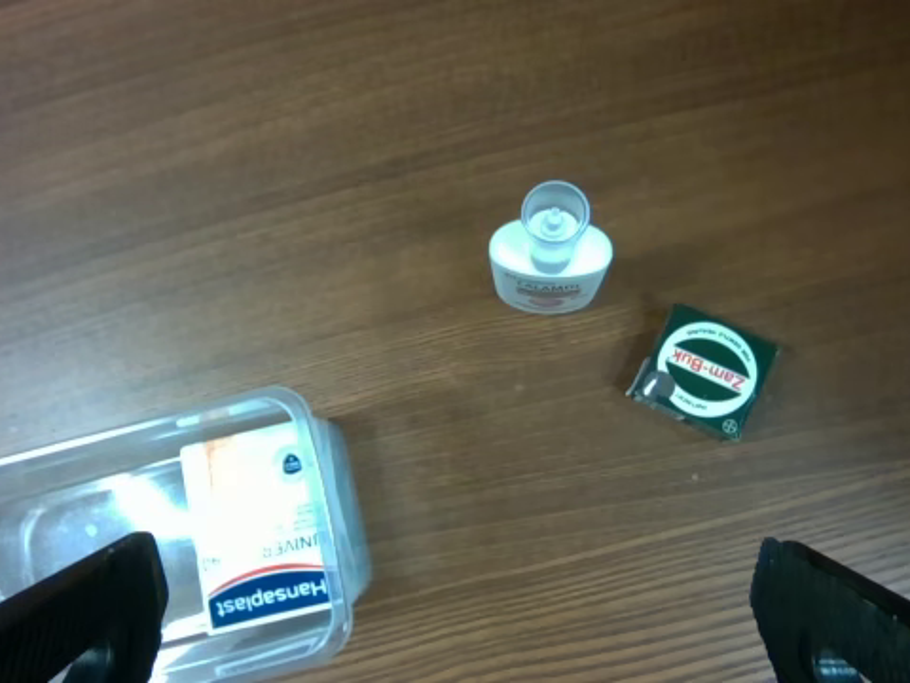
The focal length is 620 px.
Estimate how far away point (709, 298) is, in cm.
39.6
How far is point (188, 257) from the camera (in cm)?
43.3
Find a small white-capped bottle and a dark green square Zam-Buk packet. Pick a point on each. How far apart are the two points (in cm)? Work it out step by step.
Small white-capped bottle: at (548, 249), depth ≈ 28.8 cm
Dark green square Zam-Buk packet: at (704, 370), depth ≈ 35.9 cm
Gap across the image ≈ 11.6 cm
Depth gap = 35.9 - 28.8 = 7.1 cm
Total distance = sqrt(gap across the image^2 + depth gap^2) = sqrt(11.6^2 + 7.1^2) = 13.6 cm
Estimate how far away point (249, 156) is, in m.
0.444
